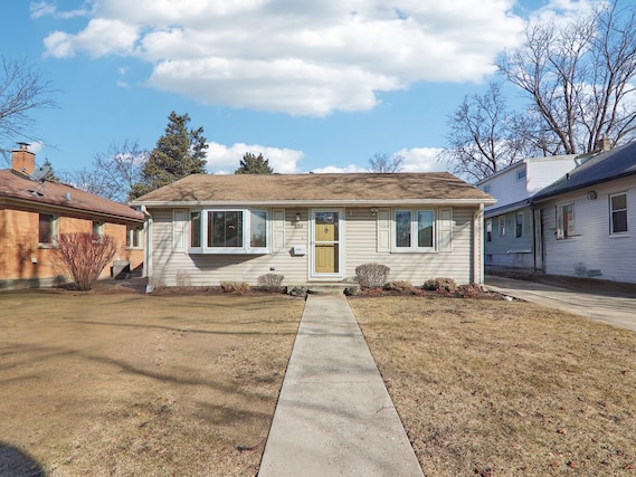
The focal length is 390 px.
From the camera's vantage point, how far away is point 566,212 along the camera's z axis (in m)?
15.0

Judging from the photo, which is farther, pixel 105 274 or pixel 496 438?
pixel 105 274

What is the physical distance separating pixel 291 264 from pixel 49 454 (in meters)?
9.22

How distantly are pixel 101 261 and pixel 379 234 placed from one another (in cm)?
871

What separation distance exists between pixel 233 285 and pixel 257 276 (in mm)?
996

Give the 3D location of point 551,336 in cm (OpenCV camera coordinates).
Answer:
(368, 155, 604)

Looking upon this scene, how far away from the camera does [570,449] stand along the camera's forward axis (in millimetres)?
2792

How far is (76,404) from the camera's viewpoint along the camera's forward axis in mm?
3578

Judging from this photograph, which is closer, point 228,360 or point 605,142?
point 228,360

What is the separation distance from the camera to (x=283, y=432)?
3044 mm

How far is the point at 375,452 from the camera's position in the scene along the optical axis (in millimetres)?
2748

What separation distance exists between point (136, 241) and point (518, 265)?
62.6ft

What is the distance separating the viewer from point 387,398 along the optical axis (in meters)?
3.72

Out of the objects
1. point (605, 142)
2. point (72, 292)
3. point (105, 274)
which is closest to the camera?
point (72, 292)

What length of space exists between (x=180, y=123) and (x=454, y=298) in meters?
36.3

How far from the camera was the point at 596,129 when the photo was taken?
93.2 ft

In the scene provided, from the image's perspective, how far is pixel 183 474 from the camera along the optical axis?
98.6 inches

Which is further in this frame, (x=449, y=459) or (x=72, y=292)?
(x=72, y=292)

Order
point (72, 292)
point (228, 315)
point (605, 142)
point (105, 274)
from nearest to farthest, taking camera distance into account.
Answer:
point (228, 315) → point (72, 292) → point (105, 274) → point (605, 142)

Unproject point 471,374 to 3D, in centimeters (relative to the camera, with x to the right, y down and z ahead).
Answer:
(173, 154, 433)

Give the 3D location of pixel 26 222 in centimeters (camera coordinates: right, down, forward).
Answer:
(-982, -53, 1309)

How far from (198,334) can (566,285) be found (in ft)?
41.5

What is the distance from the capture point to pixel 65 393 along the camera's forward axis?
383 centimetres
